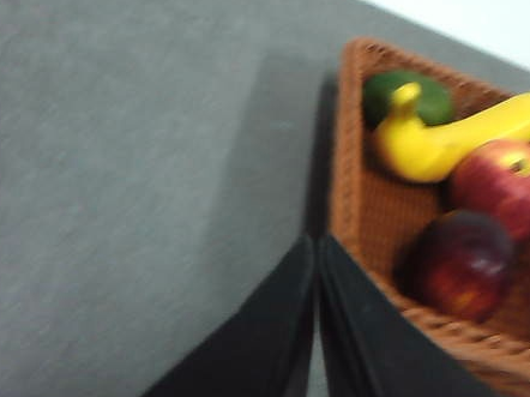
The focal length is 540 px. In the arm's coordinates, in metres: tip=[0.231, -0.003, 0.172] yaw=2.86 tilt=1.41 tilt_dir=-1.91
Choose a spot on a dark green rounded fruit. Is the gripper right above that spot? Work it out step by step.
Dark green rounded fruit: at (433, 101)
Spot straight below the gripper: below the image
Gap right in the image ~ 0.129 m
Gap up in the image ~ 0.296 m
Image right, in the arm's axes = (cos(yaw), sin(yaw)) = (cos(2.86), sin(2.86)) = (-0.961, 0.278)
Image up, in the arm's axes = (-sin(yaw), cos(yaw)) = (-0.278, -0.961)
Move = gap right * image right + gap up * image up = 0.129 * (-0.961, 0.278) + 0.296 * (-0.278, -0.961) = (-0.206, -0.249) m
New position = tip + move = (0.231, -0.003) + (-0.206, -0.249) = (0.025, -0.252) m
Distance to move = sqrt((-0.206)**2 + (-0.249)**2) = 0.323 m
Lined up (within 0.02 m)? 0.323 >= 0.02, so no
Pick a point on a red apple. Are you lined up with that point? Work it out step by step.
Red apple: at (505, 187)
Spot straight below the gripper: below the image
Gap right in the image ~ 0.159 m
Gap up in the image ~ 0.195 m
Image right, in the arm's axes = (cos(yaw), sin(yaw)) = (cos(2.86), sin(2.86)) = (-0.961, 0.278)
Image up, in the arm's axes = (-sin(yaw), cos(yaw)) = (-0.278, -0.961)
Move = gap right * image right + gap up * image up = 0.159 * (-0.961, 0.278) + 0.195 * (-0.278, -0.961) = (-0.207, -0.143) m
New position = tip + move = (0.231, -0.003) + (-0.207, -0.143) = (0.024, -0.146) m
Distance to move = sqrt((-0.207)**2 + (-0.143)**2) = 0.252 m
Lined up (within 0.02 m)? 0.252 >= 0.02, so no
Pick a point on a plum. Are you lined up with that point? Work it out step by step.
Plum: at (459, 262)
Spot straight below the gripper: below the image
Gap right in the image ~ 0.116 m
Gap up in the image ~ 0.126 m
Image right, in the arm's axes = (cos(yaw), sin(yaw)) = (cos(2.86), sin(2.86)) = (-0.961, 0.278)
Image up, in the arm's axes = (-sin(yaw), cos(yaw)) = (-0.278, -0.961)
Move = gap right * image right + gap up * image up = 0.116 * (-0.961, 0.278) + 0.126 * (-0.278, -0.961) = (-0.147, -0.089) m
New position = tip + move = (0.231, -0.003) + (-0.147, -0.089) = (0.084, -0.092) m
Distance to move = sqrt((-0.147)**2 + (-0.089)**2) = 0.172 m
Lined up (within 0.02 m)? 0.172 >= 0.02, so no
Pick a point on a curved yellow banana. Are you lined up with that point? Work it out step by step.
Curved yellow banana: at (457, 140)
Spot straight below the gripper: below the image
Gap right in the image ~ 0.143 m
Gap up in the image ~ 0.255 m
Image right, in the arm's axes = (cos(yaw), sin(yaw)) = (cos(2.86), sin(2.86)) = (-0.961, 0.278)
Image up, in the arm's axes = (-sin(yaw), cos(yaw)) = (-0.278, -0.961)
Move = gap right * image right + gap up * image up = 0.143 * (-0.961, 0.278) + 0.255 * (-0.278, -0.961) = (-0.208, -0.205) m
New position = tip + move = (0.231, -0.003) + (-0.208, -0.205) = (0.023, -0.208) m
Distance to move = sqrt((-0.208)**2 + (-0.205)**2) = 0.292 m
Lined up (within 0.02 m)? 0.292 >= 0.02, so no
